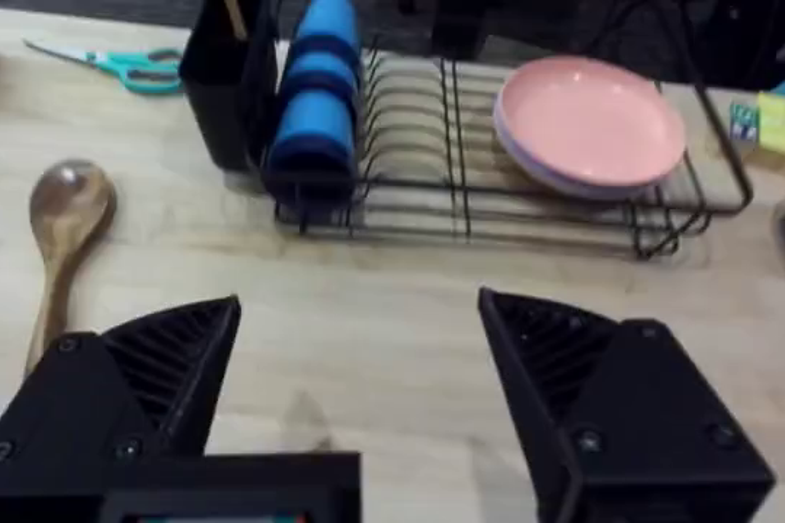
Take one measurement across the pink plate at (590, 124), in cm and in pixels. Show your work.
Actual span ≈ 17.6 cm
Opposite edges: (497, 98), (681, 160)
Span in pixels = √((681 − 497)² + (160 − 98)²) = 194 px
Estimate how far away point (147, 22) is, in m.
2.172
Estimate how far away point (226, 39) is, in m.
0.452
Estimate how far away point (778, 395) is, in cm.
42.7
